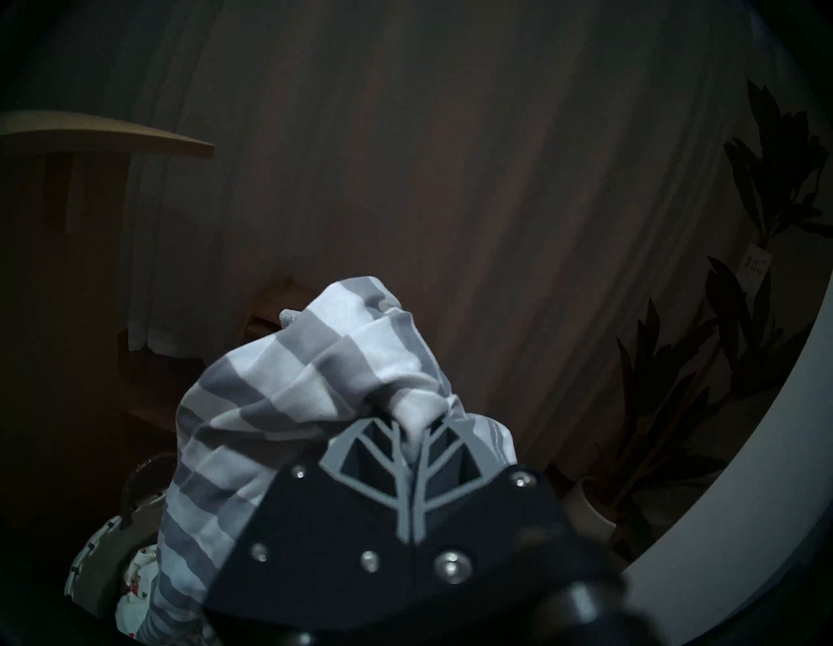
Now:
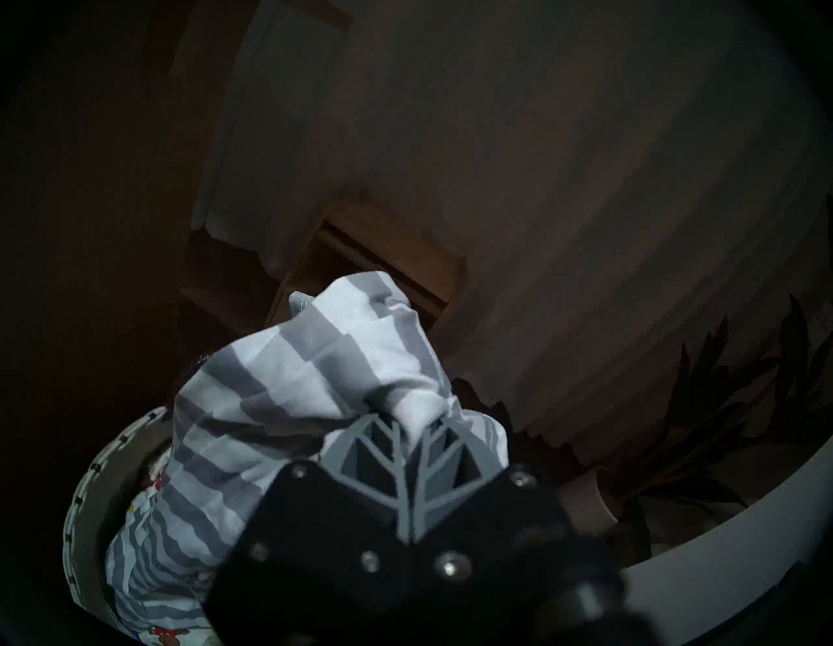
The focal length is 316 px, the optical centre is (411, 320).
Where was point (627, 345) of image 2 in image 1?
[568, 355]
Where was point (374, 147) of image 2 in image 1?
[287, 239]
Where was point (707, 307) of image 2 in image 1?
[631, 298]
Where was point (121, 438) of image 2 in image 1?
[89, 546]
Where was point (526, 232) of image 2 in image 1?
[443, 280]
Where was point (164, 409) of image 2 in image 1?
[119, 517]
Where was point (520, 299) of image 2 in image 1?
[457, 340]
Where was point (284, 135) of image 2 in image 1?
[204, 245]
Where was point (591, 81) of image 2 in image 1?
[460, 134]
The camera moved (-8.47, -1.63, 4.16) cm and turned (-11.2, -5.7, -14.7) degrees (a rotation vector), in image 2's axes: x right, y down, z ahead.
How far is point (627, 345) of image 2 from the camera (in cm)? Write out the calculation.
In image 1: (568, 355)
Lens distortion: too large to triangulate
Depth ~ 94.2 cm
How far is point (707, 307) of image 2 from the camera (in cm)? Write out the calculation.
In image 1: (631, 298)
Lens distortion: too large to triangulate
Depth ~ 83.7 cm
